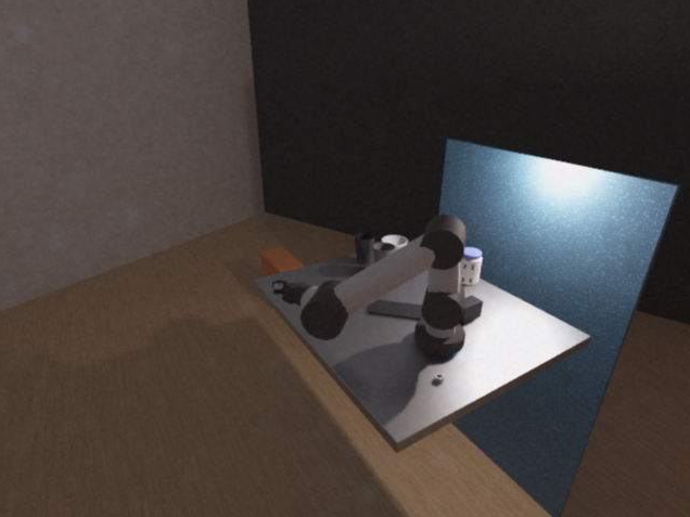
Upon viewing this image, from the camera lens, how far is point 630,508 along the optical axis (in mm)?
1663

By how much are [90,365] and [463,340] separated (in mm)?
2289

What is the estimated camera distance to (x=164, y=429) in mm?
2009

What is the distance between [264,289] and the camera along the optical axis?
4.437ft

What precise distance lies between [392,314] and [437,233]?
361 millimetres

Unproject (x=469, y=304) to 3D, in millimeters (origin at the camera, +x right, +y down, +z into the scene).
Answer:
(355, 130, 1178)

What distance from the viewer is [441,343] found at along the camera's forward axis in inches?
41.14

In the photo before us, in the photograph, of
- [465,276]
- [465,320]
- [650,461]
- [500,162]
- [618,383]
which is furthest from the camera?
[618,383]

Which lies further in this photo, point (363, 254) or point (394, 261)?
point (363, 254)

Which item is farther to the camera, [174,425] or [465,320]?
[174,425]

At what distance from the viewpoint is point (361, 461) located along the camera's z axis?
6.088ft

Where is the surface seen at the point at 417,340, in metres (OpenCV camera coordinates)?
(0.191, 0.217, 1.088)

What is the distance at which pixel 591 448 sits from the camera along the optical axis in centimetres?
192.3

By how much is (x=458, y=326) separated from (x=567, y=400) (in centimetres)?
66.7

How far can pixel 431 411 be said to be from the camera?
0.887 m

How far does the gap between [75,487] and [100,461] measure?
13.1 cm

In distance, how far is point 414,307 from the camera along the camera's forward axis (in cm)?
124.6

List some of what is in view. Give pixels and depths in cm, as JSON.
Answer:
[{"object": "block", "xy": [471, 309], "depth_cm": 117.4}, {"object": "cup", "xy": [363, 247], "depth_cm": 148.2}, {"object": "phone", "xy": [396, 309], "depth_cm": 123.5}, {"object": "jar", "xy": [470, 266], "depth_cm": 135.1}]
